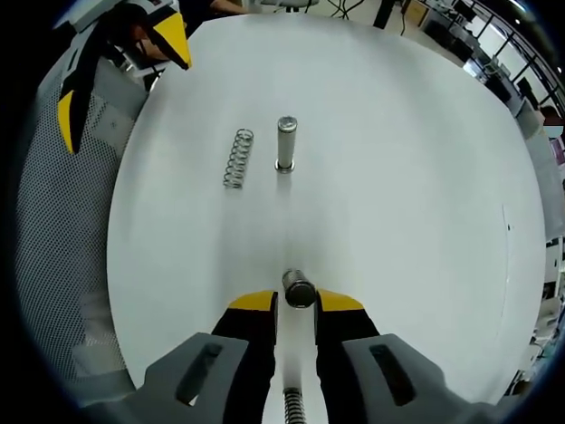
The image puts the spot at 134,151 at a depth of 16.4 cm.
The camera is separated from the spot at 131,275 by 13.4 cm.
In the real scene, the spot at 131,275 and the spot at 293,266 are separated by 15.4 cm, point to point.
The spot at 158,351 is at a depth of 11.7 cm.
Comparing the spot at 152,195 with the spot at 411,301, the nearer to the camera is the spot at 411,301.
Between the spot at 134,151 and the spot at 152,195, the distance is 7.2 cm.
